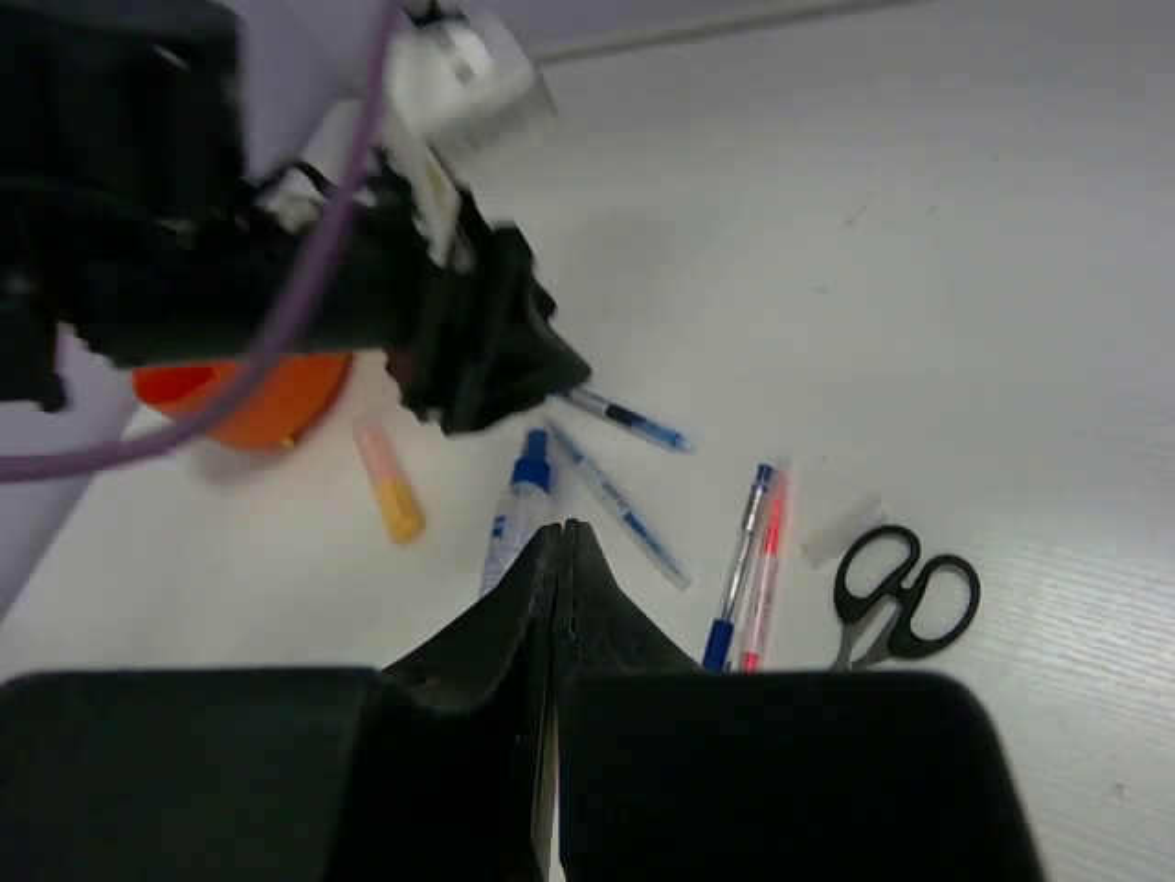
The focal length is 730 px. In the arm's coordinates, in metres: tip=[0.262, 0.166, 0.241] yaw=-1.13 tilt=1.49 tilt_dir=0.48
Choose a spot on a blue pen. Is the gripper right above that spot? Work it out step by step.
Blue pen: pixel (740, 568)
Where the gripper would land: (807, 747)
Gap right in the picture ≈ -0.016 m
Gap up in the picture ≈ 0.084 m
Picture right, in the arm's axes = (cos(yaw), sin(yaw)) = (cos(-1.13), sin(-1.13)) = (0.427, -0.904)
Picture up, in the arm's axes = (-sin(yaw), cos(yaw)) = (0.904, 0.427)
Move = gap right * picture right + gap up * picture up = -0.016 * (0.427, -0.904) + 0.084 * (0.904, 0.427) = (0.069, 0.050) m
Goal = tip + move = (0.262, 0.166) + (0.069, 0.050) = (0.331, 0.216) m
Length of the move = sqrt(0.069^2 + 0.050^2) = 0.085 m
Lined up (within 0.02 m)? 0.085 >= 0.02, so no
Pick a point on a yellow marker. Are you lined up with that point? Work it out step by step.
Yellow marker: pixel (397, 504)
Where the gripper would land: (807, 747)
Gap right in the picture ≈ -0.227 m
Gap up in the picture ≈ 0.166 m
Picture right, in the arm's axes = (cos(yaw), sin(yaw)) = (cos(-1.13), sin(-1.13)) = (0.427, -0.904)
Picture up, in the arm's axes = (-sin(yaw), cos(yaw)) = (0.904, 0.427)
Move = gap right * picture right + gap up * picture up = -0.227 * (0.427, -0.904) + 0.166 * (0.904, 0.427) = (0.053, 0.276) m
Goal = tip + move = (0.262, 0.166) + (0.053, 0.276) = (0.315, 0.442) m
Length of the move = sqrt(0.053^2 + 0.276^2) = 0.281 m
Lined up (within 0.02 m)? 0.281 >= 0.02, so no
